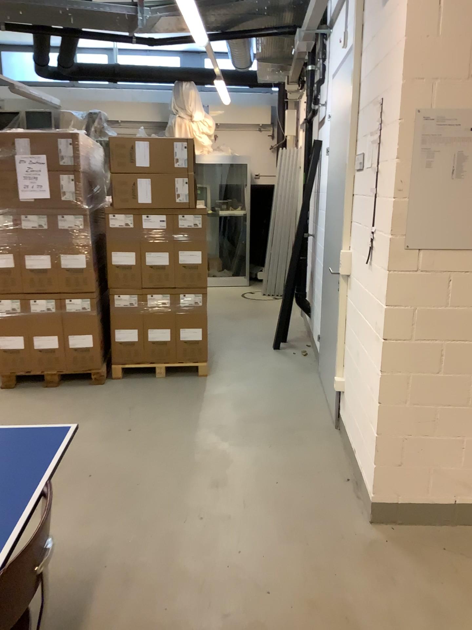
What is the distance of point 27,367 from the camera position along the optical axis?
400 cm

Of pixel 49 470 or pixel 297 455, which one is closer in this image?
pixel 49 470

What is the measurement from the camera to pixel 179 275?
4141 mm

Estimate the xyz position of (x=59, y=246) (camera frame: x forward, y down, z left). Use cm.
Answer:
(390, -46, 131)

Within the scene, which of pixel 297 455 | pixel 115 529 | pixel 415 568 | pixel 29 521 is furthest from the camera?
pixel 297 455

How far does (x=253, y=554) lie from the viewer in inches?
88.0

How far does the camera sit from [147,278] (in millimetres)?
4121

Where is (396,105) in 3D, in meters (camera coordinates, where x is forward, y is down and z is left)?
(2.04, -0.79, -0.62)

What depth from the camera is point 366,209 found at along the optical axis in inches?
109

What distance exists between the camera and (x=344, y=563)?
7.16 ft

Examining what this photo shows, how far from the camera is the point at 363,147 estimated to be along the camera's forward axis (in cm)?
280

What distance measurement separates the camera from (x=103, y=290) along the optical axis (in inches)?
159

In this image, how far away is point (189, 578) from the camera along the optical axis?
2.10 metres

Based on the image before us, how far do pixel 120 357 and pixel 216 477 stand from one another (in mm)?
1688

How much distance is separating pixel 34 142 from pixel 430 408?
10.3ft

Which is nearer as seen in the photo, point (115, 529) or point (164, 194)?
point (115, 529)

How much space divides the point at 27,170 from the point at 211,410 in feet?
7.13

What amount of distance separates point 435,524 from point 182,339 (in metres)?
2.43

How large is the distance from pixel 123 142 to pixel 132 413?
1971mm

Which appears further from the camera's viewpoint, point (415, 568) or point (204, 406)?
point (204, 406)

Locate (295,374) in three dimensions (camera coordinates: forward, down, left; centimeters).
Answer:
(440, 55, -50)

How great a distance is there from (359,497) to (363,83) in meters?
2.13

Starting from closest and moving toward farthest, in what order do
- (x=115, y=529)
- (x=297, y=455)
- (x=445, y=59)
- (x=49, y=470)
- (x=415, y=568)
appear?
1. (x=49, y=470)
2. (x=445, y=59)
3. (x=415, y=568)
4. (x=115, y=529)
5. (x=297, y=455)
